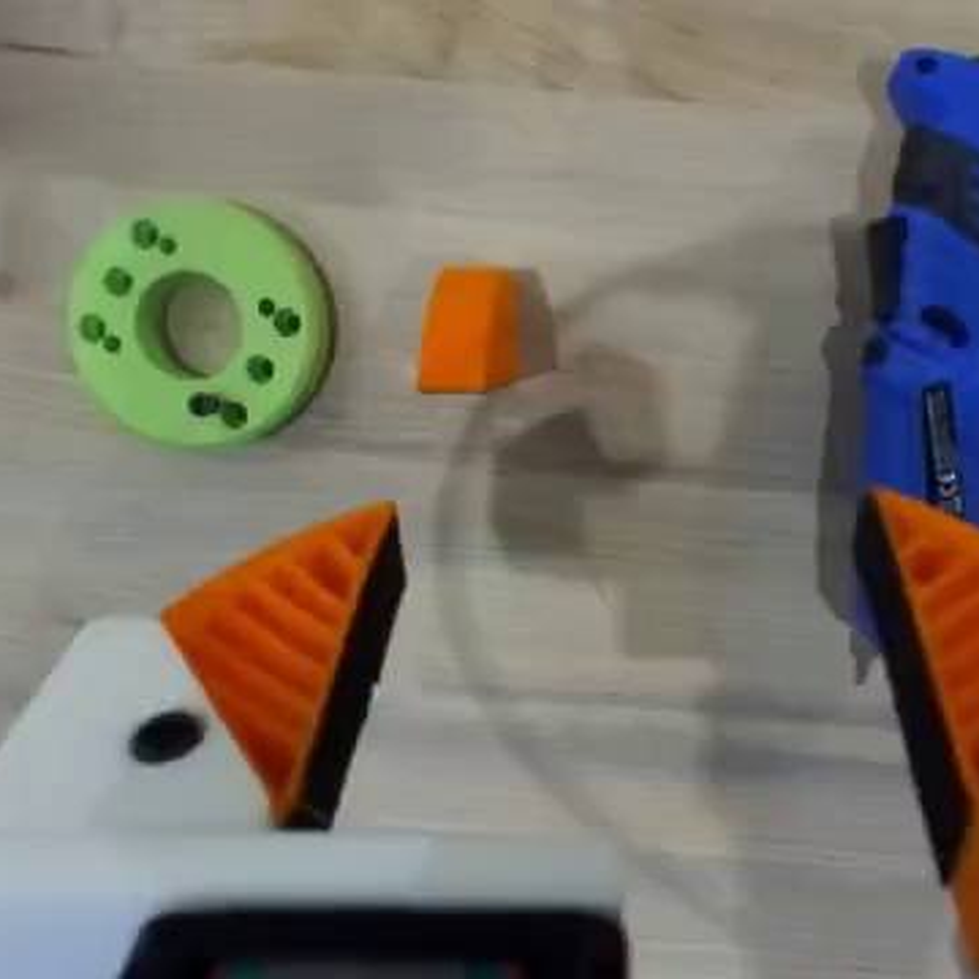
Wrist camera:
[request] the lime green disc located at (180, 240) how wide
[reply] That'd be about 92 mm.
